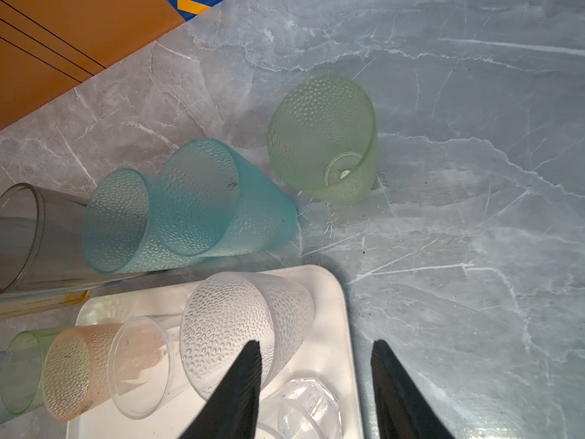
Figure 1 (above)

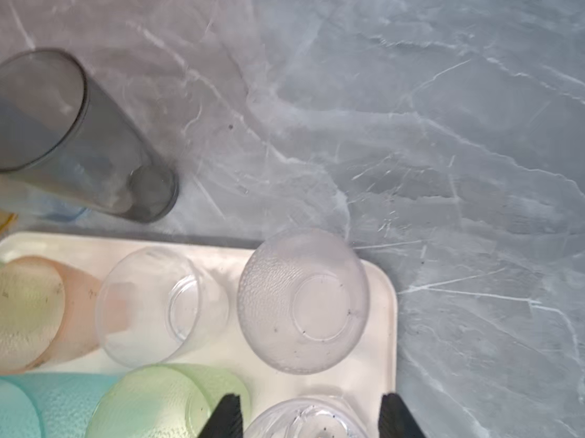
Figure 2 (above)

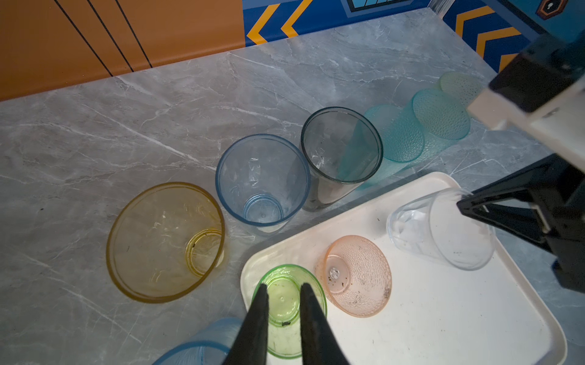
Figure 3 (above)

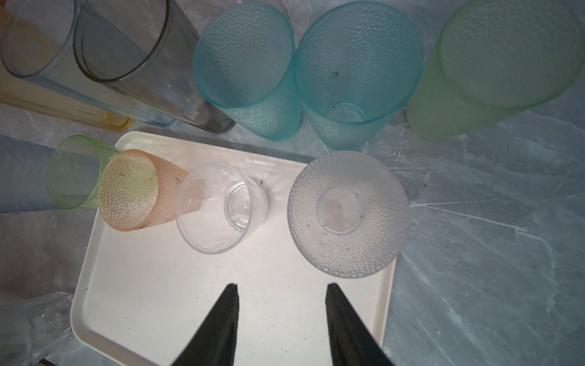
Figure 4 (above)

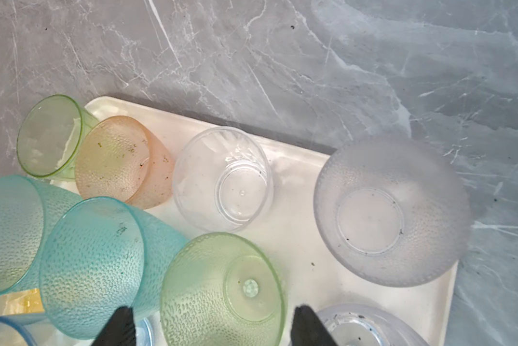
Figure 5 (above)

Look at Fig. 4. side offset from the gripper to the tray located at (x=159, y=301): left: 160 mm
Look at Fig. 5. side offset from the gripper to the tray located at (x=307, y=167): right: 84 mm
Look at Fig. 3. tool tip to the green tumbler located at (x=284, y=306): 196 mm
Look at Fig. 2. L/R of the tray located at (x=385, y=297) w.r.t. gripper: right
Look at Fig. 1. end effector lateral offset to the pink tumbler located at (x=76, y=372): left: 221 mm
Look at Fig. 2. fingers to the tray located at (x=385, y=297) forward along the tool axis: 161 mm
